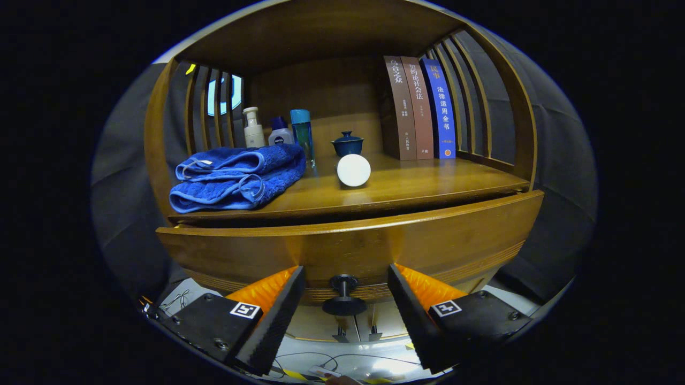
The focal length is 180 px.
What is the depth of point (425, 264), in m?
0.132
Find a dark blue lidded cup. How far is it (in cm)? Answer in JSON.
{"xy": [347, 143], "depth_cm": 34.6}
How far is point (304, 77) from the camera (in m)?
0.370
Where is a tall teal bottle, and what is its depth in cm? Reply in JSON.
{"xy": [302, 133], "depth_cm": 32.5}
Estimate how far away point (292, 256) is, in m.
0.125
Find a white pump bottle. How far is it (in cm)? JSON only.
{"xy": [253, 128], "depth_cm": 32.0}
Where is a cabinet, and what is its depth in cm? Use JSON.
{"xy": [471, 91], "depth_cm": 20.5}
